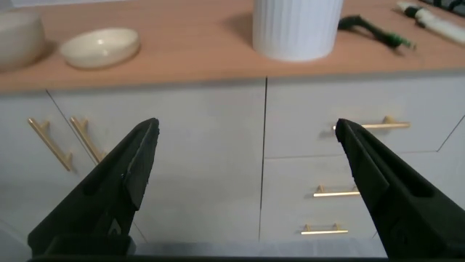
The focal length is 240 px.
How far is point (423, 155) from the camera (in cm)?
52.2
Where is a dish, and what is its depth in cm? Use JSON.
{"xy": [100, 46], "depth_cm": 44.9}
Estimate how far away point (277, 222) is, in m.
0.727
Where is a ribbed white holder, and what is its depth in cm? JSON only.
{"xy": [296, 28], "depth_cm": 34.4}
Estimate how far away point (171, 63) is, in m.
0.402
